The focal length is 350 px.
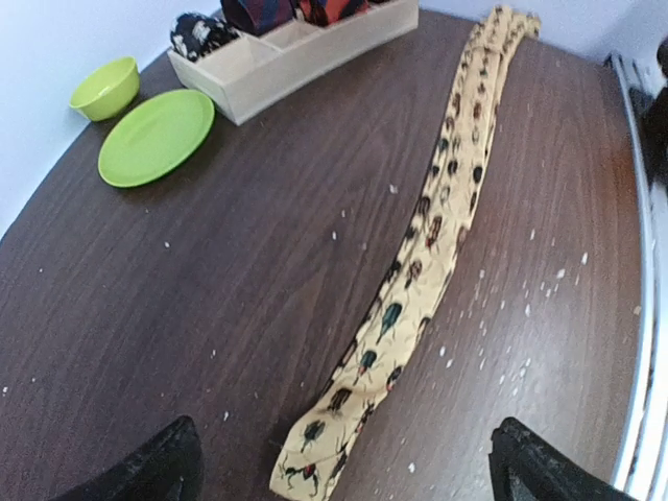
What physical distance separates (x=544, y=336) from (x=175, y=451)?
249 mm

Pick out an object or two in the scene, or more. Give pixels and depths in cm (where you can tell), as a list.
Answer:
- tie [423, 261]
- tray [292, 57]: 33.5 cm

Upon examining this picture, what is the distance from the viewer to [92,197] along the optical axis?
1.075ft

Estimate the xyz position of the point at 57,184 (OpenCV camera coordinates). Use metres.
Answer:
(-0.373, -0.101, 0.349)

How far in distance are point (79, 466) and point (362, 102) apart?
0.444 meters

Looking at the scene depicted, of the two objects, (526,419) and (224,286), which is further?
(224,286)

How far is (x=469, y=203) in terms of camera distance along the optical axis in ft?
0.913

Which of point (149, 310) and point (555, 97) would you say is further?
point (555, 97)

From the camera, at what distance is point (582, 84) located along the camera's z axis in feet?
1.188

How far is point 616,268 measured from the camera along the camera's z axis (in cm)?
24.8

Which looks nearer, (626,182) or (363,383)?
(363,383)

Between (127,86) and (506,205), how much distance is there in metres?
0.473

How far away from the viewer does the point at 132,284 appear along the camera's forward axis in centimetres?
27.5

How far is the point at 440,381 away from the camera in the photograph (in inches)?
8.87

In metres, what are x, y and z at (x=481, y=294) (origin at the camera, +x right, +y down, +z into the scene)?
(0.104, 0.025, 0.250)

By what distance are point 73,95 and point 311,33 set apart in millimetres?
349

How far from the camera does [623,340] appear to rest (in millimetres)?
221

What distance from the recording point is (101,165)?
32.4 centimetres
